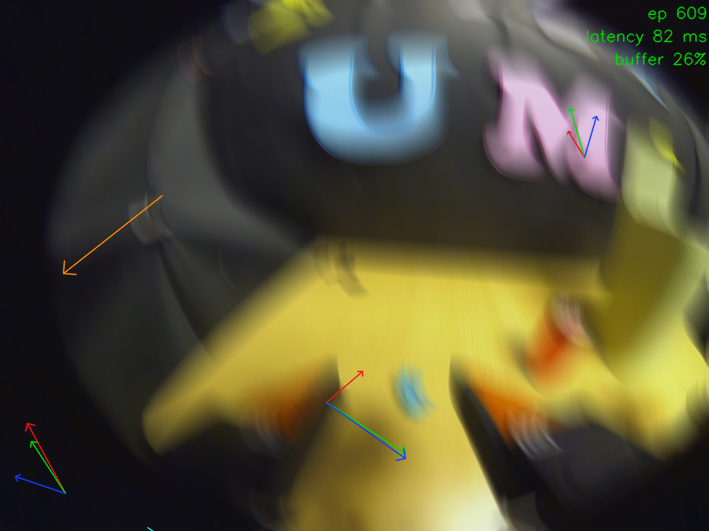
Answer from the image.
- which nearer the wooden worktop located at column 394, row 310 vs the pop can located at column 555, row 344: the pop can
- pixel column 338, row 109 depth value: 41.7 centimetres
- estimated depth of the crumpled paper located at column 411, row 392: 25.2 centimetres
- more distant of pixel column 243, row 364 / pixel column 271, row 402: pixel column 243, row 364
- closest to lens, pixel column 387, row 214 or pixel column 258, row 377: pixel column 258, row 377
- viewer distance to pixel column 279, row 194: 58.1 centimetres
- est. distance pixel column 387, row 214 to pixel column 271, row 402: 51.2 centimetres
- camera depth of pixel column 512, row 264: 51.8 centimetres
